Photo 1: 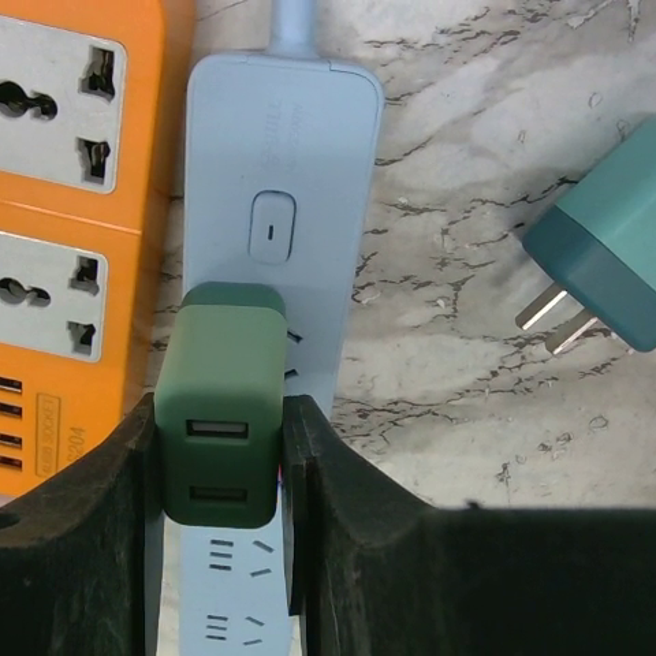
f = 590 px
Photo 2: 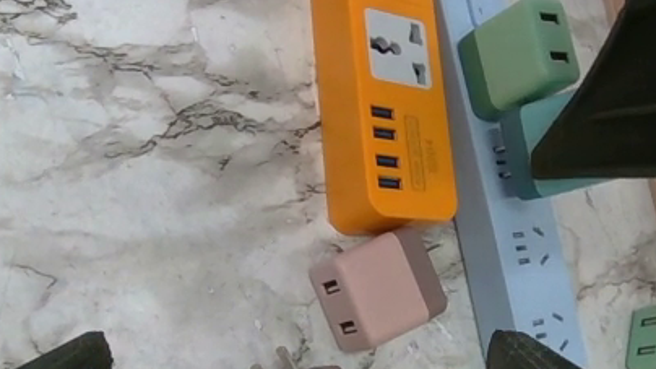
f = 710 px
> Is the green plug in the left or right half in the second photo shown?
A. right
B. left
A
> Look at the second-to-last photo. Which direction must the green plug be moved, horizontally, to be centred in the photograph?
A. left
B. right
B
